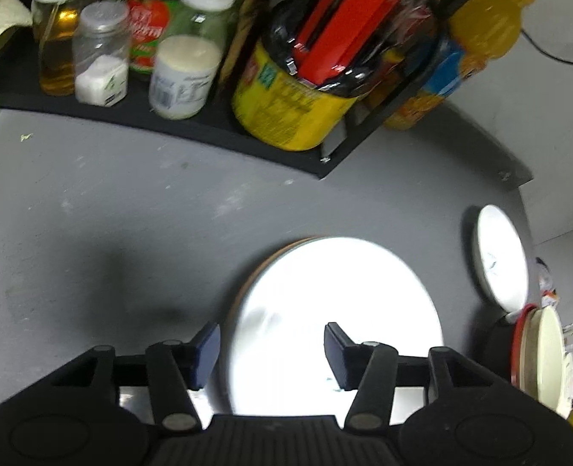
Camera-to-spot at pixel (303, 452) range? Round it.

5cm

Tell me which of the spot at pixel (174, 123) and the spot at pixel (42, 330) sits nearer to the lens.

The spot at pixel (42, 330)

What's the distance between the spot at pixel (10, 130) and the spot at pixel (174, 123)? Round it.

16cm

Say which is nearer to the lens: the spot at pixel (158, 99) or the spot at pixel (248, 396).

The spot at pixel (248, 396)

